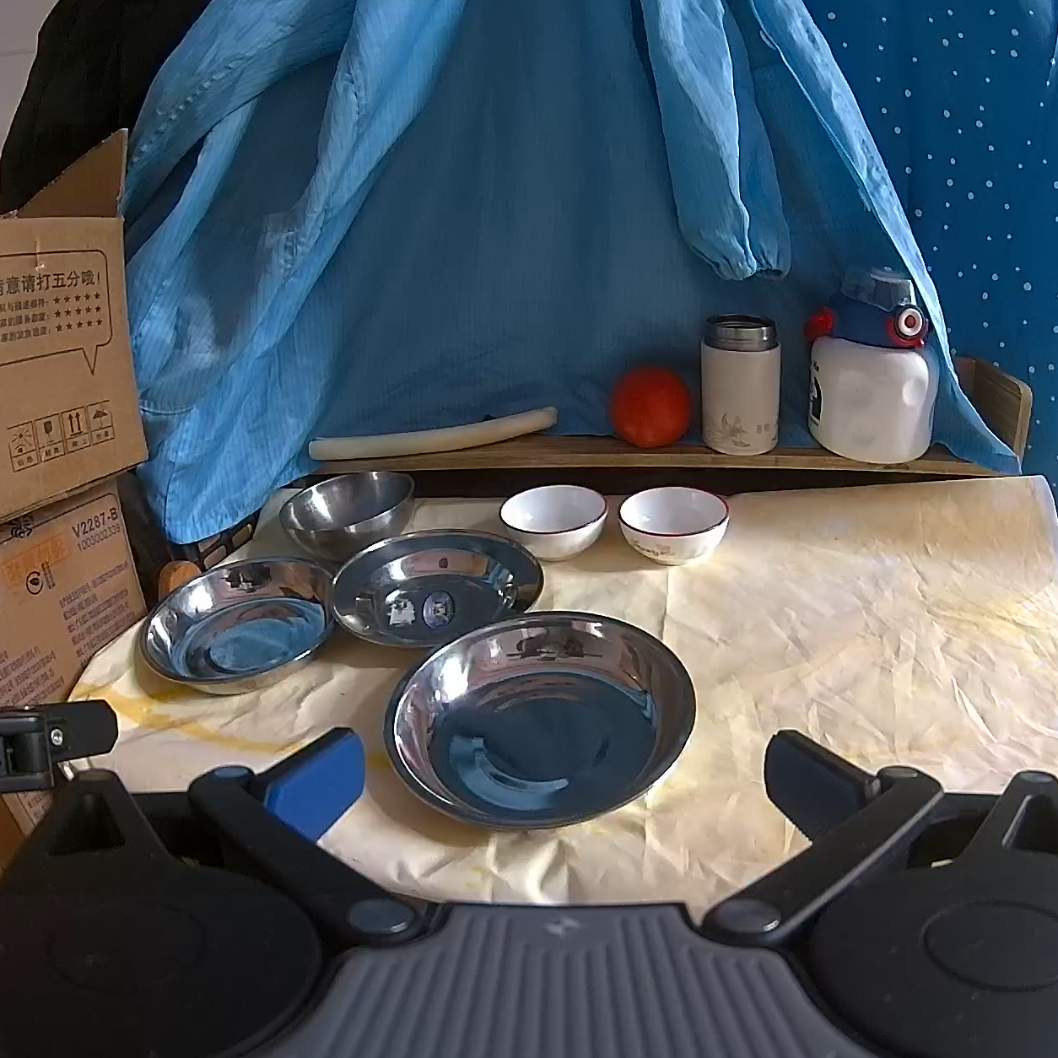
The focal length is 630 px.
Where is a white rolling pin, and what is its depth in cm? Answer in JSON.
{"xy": [479, 433], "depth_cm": 54.8}
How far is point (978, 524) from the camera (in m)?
0.44
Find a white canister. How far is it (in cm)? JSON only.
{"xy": [742, 357], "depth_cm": 45.0}
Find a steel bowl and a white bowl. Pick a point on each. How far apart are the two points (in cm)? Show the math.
Steel bowl: at (545, 719), depth ≈ 34.6 cm
White bowl: at (554, 510), depth ≈ 54.0 cm
Gap in the image plane ≈ 14.0 cm
Depth gap = 54.0 − 34.6 = 19.4 cm
Total distance = √(gap in the image plane² + depth gap²) = √(14.0² + 19.4²) = 23.9 cm
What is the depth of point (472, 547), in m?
0.50
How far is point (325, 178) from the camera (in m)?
0.33
